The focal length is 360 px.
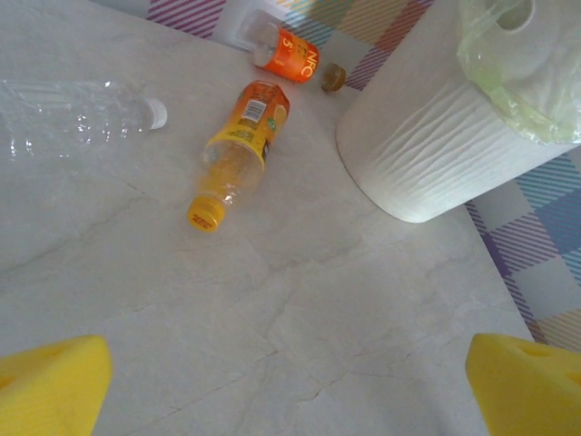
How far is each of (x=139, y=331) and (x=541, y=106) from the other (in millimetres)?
410

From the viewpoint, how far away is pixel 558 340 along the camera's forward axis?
59.9 centimetres

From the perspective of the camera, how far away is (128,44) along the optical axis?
1.346 ft

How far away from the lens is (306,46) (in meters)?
0.507

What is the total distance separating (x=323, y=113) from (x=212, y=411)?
43.9 centimetres

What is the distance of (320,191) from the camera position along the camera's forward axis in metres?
0.465

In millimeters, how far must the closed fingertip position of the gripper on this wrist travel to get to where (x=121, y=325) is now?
218

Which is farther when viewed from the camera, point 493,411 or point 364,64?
point 364,64

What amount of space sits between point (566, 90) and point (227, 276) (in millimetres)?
353

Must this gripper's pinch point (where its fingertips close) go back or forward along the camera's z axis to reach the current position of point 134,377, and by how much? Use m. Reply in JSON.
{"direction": "forward", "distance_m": 0.161}

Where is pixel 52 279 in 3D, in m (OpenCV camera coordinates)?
(-0.170, 0.044, 0.257)

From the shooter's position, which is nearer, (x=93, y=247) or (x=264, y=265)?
(x=93, y=247)

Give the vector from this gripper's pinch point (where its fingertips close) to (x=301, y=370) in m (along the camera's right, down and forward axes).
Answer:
(0.014, 0.103, 0.233)

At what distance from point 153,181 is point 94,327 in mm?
143

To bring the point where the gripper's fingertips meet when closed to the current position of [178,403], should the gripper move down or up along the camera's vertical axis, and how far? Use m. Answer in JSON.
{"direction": "down", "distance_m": 0.101}

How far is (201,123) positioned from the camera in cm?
41.1

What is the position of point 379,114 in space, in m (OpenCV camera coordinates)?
(0.123, -0.135, 0.461)

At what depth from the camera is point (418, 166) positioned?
44.5 cm

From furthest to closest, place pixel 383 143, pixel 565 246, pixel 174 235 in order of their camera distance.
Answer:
pixel 565 246, pixel 383 143, pixel 174 235

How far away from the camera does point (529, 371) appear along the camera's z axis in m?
0.072

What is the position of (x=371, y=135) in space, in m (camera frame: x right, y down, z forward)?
(0.115, -0.111, 0.473)

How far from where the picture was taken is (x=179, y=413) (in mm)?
258

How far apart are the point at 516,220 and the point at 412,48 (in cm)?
42.2

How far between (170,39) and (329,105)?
0.257 metres

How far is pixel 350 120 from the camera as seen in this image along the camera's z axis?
1.694 ft

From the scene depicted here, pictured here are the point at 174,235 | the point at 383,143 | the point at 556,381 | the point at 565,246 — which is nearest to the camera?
the point at 556,381
